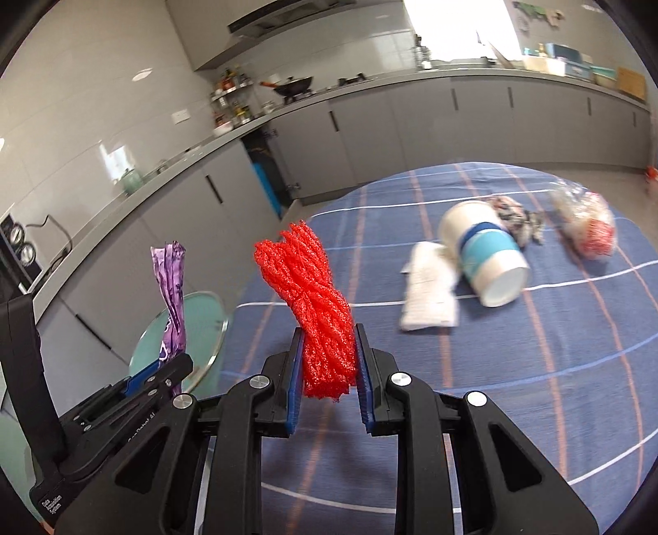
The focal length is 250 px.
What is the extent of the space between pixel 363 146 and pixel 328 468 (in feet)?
5.737

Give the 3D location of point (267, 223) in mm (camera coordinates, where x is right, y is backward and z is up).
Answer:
(-340, -1461, 279)

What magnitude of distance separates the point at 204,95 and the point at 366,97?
138.1cm

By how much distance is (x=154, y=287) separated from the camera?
2.367ft

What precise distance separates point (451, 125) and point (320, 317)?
1.747 m

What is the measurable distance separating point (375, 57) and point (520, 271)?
2.184 meters

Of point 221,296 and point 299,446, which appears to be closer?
point 299,446

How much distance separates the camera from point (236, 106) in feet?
6.025

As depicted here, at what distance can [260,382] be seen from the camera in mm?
76

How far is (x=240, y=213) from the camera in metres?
1.219

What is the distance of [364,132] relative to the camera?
4.902 ft

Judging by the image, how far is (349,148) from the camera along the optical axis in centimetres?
159.5

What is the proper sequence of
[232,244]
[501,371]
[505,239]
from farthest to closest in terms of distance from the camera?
[232,244], [505,239], [501,371]

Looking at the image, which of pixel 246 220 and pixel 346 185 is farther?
pixel 346 185

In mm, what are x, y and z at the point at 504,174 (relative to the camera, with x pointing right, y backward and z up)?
(310, -335, 166)

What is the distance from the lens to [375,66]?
154.0cm

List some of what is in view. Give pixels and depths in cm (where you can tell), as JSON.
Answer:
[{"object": "bundled red foam net sleeve", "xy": [317, 305]}, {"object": "folded white napkin", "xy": [428, 288], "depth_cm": 21.8}, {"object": "tipped white-and-blue paper cup", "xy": [485, 255], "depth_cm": 17.9}]

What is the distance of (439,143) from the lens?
4.683 ft
